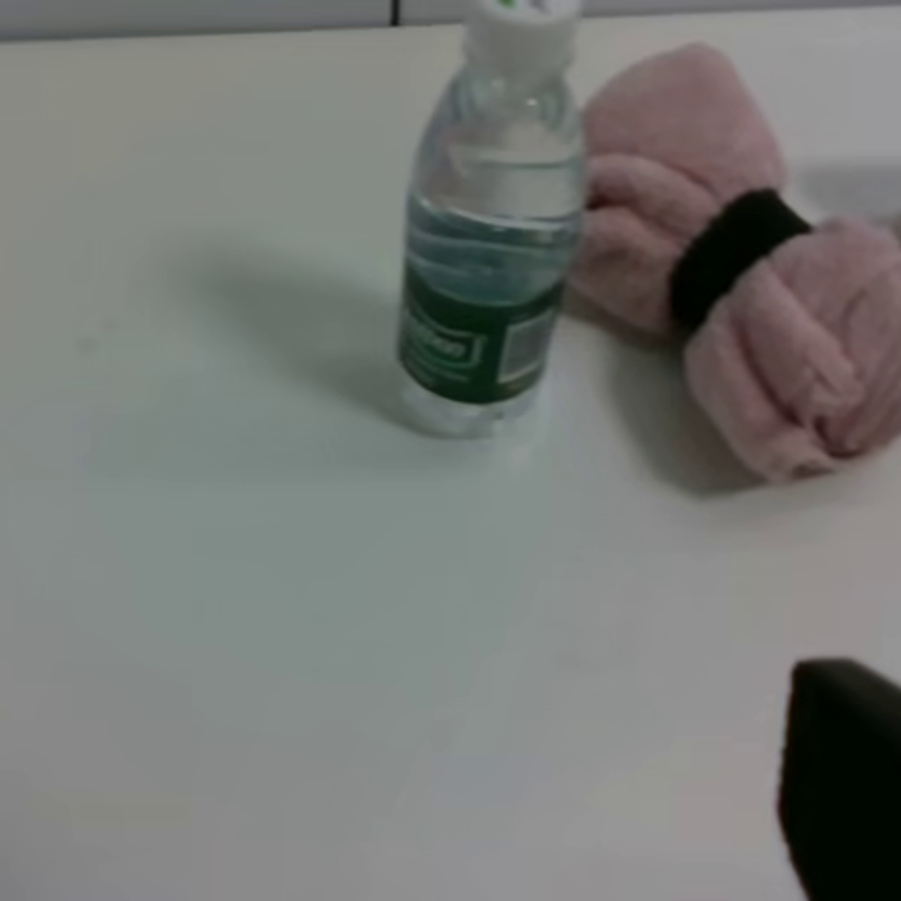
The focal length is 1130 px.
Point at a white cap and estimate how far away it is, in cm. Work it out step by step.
Position in the image: (522, 38)
Edges: (466, 42), (573, 42)
Size in pixels = 573 − 466 = 107 px
Actual size ≈ 3.3 cm
Distance from the camera = focal length × actual size / size in pixels = 1130 × 3.3 / 107 = 34.9 cm
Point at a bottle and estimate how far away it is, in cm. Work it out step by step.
Position in the image: (496, 179)
Edges: (409, 211), (579, 222)
Size in pixels = √((579 − 409)² + (222 − 211)²) = 170 px
Actual size ≈ 6.0 cm
Distance from the camera = focal length × actual size / size in pixels = 1130 × 6.0 / 170 = 39.9 cm
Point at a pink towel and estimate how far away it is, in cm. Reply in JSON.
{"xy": [802, 351], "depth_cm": 41.8}
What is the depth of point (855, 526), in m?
0.46
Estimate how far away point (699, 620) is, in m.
0.42
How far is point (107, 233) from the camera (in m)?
0.54
